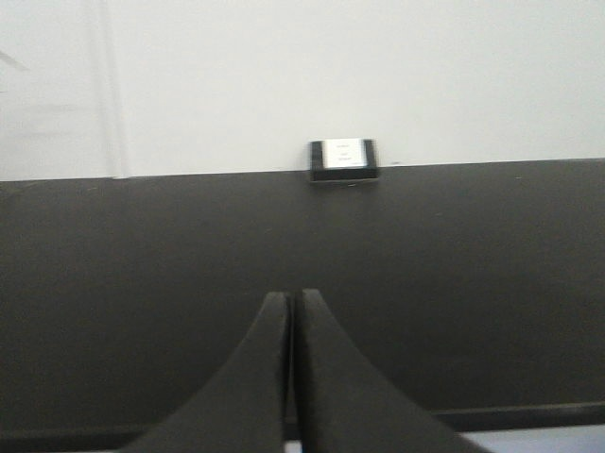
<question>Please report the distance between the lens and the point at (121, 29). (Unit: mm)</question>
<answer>957 millimetres.</answer>
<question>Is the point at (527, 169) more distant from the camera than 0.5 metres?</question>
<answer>Yes.</answer>
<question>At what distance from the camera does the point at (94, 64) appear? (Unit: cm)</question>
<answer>97.6 centimetres.</answer>
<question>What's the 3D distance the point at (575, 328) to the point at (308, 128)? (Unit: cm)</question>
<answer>68.8 centimetres.</answer>
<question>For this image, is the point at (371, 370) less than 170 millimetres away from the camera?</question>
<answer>Yes.</answer>
